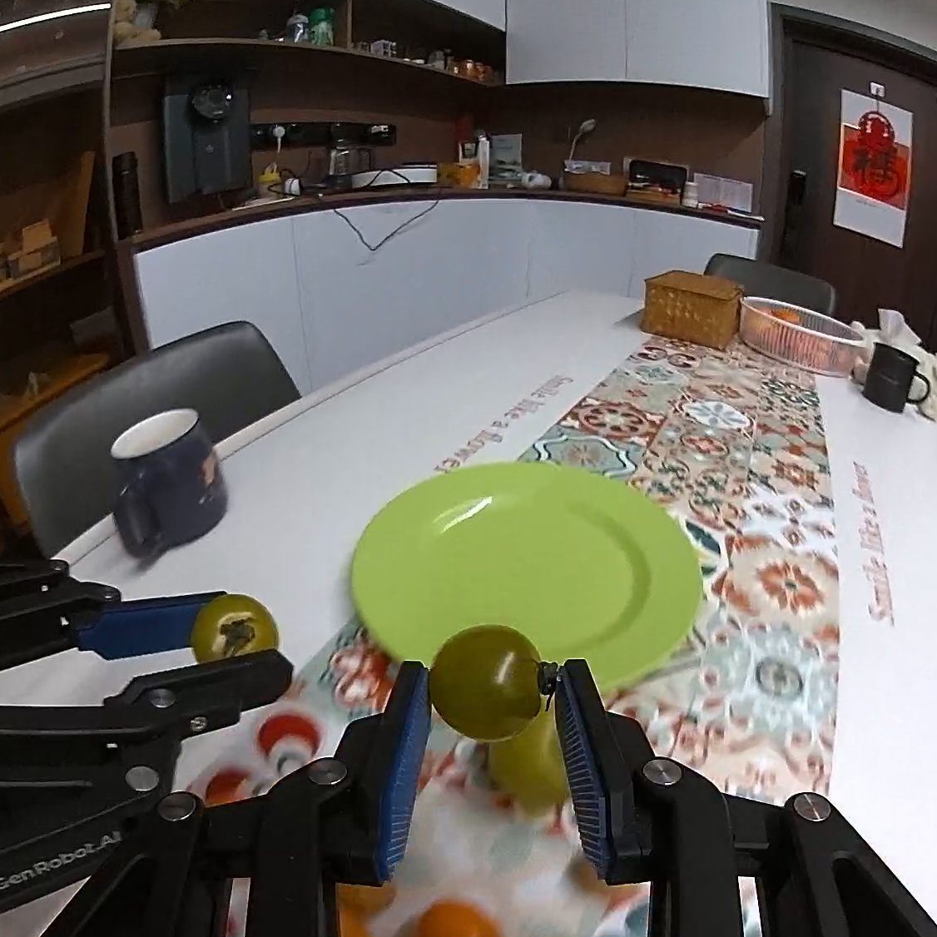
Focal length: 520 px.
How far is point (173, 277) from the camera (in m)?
0.75
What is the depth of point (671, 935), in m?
0.04
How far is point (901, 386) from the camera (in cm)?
59.5
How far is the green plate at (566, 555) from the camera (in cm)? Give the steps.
Physical span ≈ 21.6 cm
Edges: (358, 544), (700, 597)
Span in pixels = √((700 − 358)² + (597 − 544)²) = 346 px
Distance = focal length × physical span ÷ span in pixels = 520 × 21.6 ÷ 346 = 32.5 cm
